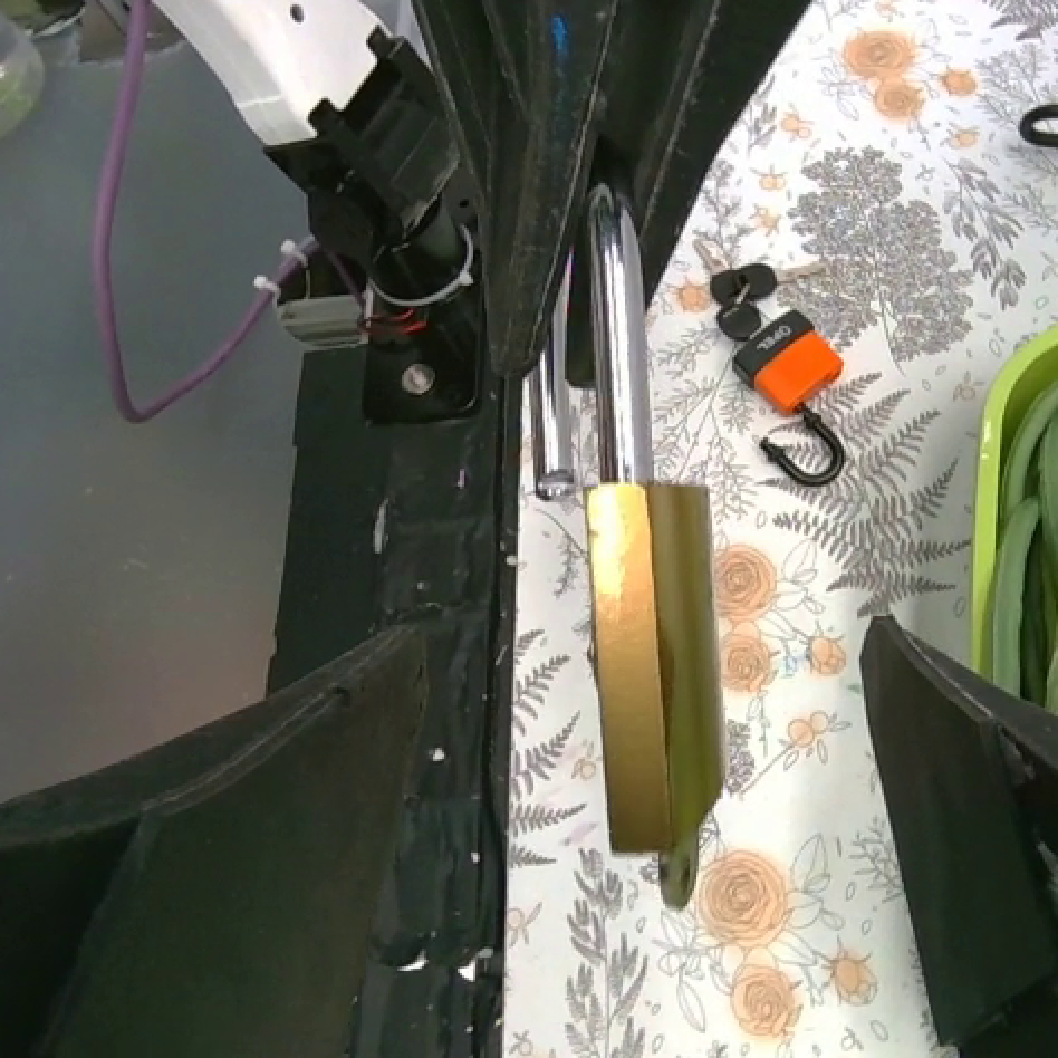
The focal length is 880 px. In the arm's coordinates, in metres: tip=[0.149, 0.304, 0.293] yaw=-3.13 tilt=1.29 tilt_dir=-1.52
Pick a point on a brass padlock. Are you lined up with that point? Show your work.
Brass padlock: pixel (648, 532)
Spot straight below the gripper: (644, 644)
Offset right in the picture ≈ 0.005 m
Offset up in the picture ≈ 0.004 m
Picture right, in the arm's axes = (cos(yaw), sin(yaw)) = (cos(-3.13), sin(-3.13)) = (-1.000, -0.012)
Picture up, in the arm's axes = (-sin(yaw), cos(yaw)) = (0.012, -1.000)
Move = offset right · picture right + offset up · picture up = 0.005 · (-1.000, -0.012) + 0.004 · (0.012, -1.000) = (-0.005, -0.004) m
New position = tip + move = (0.149, 0.304) + (-0.005, -0.004) = (0.144, 0.300) m
Distance to move = √((-0.005)² + (-0.004)²) = 0.006 m
Lined up (within 0.02 m)? 0.006 < 0.02, so yes
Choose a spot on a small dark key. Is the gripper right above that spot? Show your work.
Small dark key: pixel (753, 282)
Spot straight below the gripper: (644, 644)
Offset right in the picture ≈ 0.024 m
Offset up in the picture ≈ 0.284 m
Picture right, in the arm's axes = (cos(yaw), sin(yaw)) = (cos(-3.13), sin(-3.13)) = (-1.000, -0.012)
Picture up, in the arm's axes = (-sin(yaw), cos(yaw)) = (0.012, -1.000)
Move = offset right · picture right + offset up · picture up = 0.024 · (-1.000, -0.012) + 0.284 · (0.012, -1.000) = (-0.021, -0.284) m
New position = tip + move = (0.149, 0.304) + (-0.021, -0.284) = (0.128, 0.020) m
Distance to move = √((-0.021)² + (-0.284)²) = 0.285 m
Lined up (within 0.02 m)? 0.285 ≥ 0.02, so no
